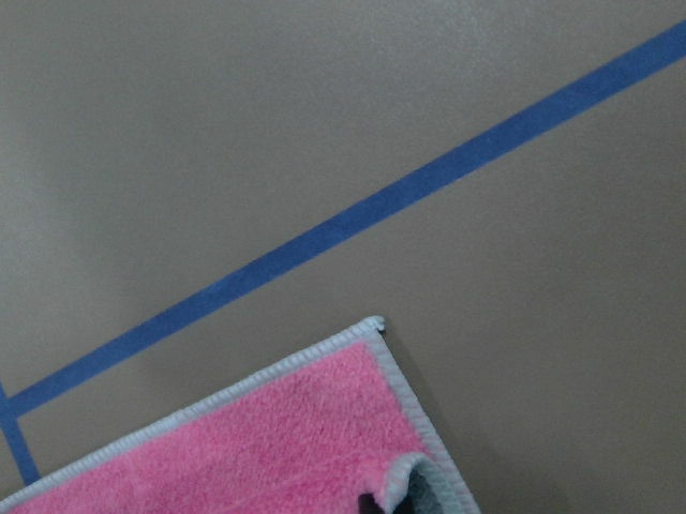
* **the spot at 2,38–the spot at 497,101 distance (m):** 0.220
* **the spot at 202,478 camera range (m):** 0.200
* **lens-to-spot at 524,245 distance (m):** 0.168
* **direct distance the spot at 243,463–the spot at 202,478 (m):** 0.021
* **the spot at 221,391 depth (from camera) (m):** 0.197
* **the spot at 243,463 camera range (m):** 0.194
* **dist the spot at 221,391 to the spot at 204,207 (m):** 0.074
